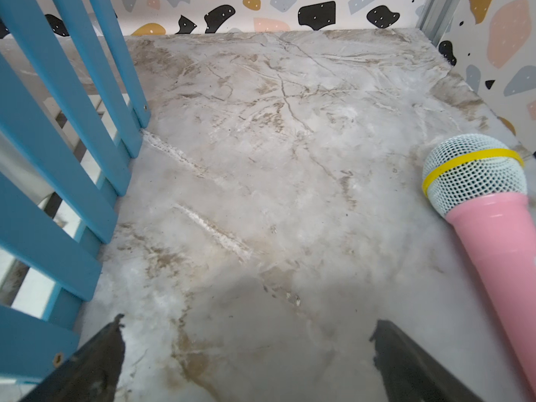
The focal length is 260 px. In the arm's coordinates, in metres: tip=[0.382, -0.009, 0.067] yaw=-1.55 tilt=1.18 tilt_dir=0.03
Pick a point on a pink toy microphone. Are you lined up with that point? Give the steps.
Pink toy microphone: at (473, 186)
Where the gripper would land, going straight down: (253, 362)
Error right in the image ≈ 0.128 m
Error up in the image ≈ 0.075 m
Image right, in the arm's axes = (cos(yaw), sin(yaw)) = (cos(-1.55), sin(-1.55)) = (0.021, -1.000)
Image up, in the arm's axes = (-sin(yaw), cos(yaw)) = (1.000, 0.021)
Move = error right × image right + error up × image up = 0.128 × (0.021, -1.000) + 0.075 × (1.000, 0.021) = (0.078, -0.126) m
Target = tip + move = (0.382, -0.009) + (0.078, -0.126) = (0.460, -0.135) m
Length of the move = √(0.078² + (-0.126)²) = 0.148 m
Lined up (within 0.02 m)? 0.148 ≥ 0.02, so no
